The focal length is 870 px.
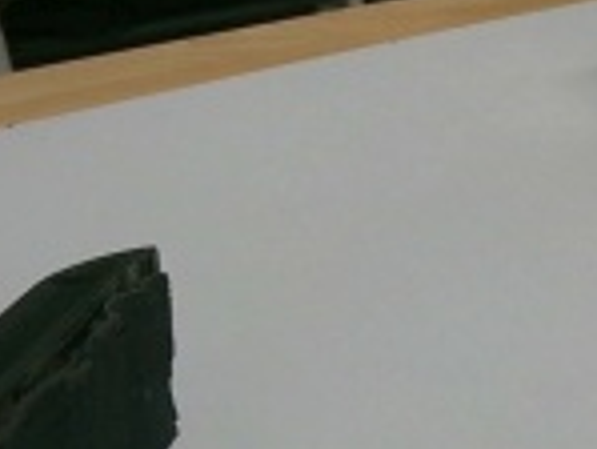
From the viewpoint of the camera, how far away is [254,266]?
12.44 inches

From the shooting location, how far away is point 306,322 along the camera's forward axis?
0.29 m

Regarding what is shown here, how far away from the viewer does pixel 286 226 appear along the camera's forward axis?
13.22 inches

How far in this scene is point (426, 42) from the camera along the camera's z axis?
47.5 cm

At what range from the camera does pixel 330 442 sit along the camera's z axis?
0.25m

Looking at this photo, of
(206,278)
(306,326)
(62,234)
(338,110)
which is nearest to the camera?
(306,326)

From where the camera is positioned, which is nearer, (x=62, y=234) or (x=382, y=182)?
(x=62, y=234)

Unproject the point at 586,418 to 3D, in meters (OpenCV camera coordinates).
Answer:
(0.086, 0.058, 0.249)

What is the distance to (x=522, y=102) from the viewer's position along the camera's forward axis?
0.42 meters

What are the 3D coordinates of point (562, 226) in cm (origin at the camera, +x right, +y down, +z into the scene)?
(10.4, 0.1, 33.1)

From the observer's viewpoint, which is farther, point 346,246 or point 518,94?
point 518,94

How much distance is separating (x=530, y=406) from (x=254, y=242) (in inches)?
4.83

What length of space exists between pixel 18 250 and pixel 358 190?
0.13 meters

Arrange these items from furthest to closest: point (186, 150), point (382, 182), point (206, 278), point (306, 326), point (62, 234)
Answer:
point (186, 150)
point (382, 182)
point (62, 234)
point (206, 278)
point (306, 326)

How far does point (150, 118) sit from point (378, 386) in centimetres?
19.4

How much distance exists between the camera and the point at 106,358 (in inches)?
3.38

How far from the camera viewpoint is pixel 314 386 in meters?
0.27

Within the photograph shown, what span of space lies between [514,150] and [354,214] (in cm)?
8.8

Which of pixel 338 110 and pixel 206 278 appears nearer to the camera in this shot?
pixel 206 278

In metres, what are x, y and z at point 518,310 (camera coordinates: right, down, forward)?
(0.075, 0.029, 0.291)

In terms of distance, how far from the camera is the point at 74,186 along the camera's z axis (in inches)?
14.23

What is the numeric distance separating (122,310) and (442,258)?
0.774ft

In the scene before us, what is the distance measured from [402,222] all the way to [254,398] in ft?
0.34
